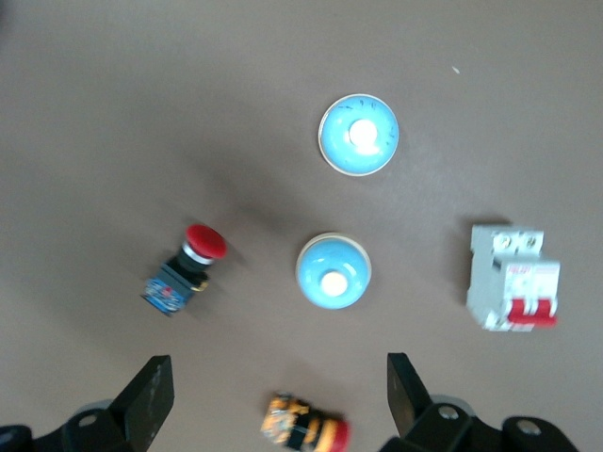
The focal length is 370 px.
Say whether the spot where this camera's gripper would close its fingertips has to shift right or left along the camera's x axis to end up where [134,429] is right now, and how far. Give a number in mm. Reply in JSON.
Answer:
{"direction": "left", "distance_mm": 43}

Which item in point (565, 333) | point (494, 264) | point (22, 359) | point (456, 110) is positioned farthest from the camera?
point (22, 359)

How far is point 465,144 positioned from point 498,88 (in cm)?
4.9

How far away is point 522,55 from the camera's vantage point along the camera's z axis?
0.281m

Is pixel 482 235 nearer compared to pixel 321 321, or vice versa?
pixel 482 235

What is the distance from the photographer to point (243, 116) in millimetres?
304

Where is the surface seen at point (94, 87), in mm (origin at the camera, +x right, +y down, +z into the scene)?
(-177, -119, 306)

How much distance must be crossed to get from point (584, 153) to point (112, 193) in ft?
1.312

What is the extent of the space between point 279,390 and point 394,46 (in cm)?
32.3

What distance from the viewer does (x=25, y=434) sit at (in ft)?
0.321

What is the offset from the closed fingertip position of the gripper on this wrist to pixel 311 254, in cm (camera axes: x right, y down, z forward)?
(1.7, -3.8, 13.5)

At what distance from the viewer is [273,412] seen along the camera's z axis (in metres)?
0.332

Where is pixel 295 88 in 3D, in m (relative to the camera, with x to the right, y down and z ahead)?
(-0.007, -0.114, 0.297)

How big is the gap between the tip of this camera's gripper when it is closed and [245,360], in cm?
20.2

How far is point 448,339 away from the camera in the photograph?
0.331 meters

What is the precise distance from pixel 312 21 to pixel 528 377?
36.5 centimetres

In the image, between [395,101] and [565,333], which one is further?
[565,333]

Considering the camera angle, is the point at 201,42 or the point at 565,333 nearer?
the point at 201,42

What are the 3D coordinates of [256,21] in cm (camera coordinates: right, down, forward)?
(-3.7, -16.5, 28.8)

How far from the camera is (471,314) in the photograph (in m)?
0.325

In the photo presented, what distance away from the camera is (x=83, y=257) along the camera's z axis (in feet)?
1.109

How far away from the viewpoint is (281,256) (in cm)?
32.6

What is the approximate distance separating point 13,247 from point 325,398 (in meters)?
0.330

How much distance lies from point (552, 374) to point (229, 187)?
0.338 meters

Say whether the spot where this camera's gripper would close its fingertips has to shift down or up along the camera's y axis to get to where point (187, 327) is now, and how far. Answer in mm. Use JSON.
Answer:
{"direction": "down", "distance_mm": 35}

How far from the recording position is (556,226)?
304 millimetres

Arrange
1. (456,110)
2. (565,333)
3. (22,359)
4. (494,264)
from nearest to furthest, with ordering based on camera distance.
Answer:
(494,264)
(456,110)
(565,333)
(22,359)
